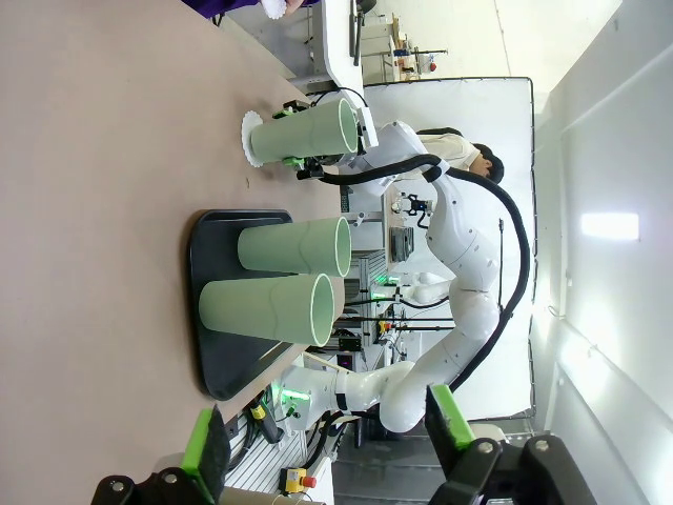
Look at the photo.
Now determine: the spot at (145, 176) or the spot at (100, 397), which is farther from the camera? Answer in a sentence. Looking at the spot at (145, 176) and the spot at (100, 397), the one further back is the spot at (145, 176).
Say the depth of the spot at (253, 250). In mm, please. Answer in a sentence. From the lens, the spot at (253, 250) is about 543 mm away.
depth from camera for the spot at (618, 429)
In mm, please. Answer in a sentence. The distance from the camera to the spot at (618, 429) is 2567 mm.
